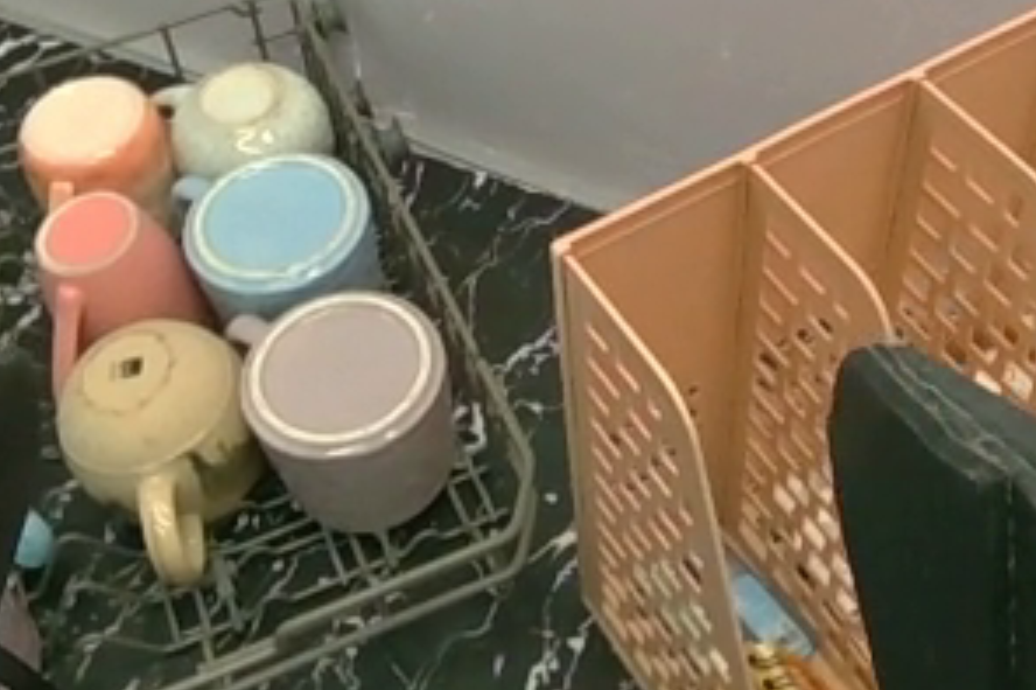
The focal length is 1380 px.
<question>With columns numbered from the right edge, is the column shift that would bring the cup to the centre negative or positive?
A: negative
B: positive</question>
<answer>A</answer>
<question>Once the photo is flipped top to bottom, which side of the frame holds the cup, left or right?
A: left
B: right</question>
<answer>A</answer>
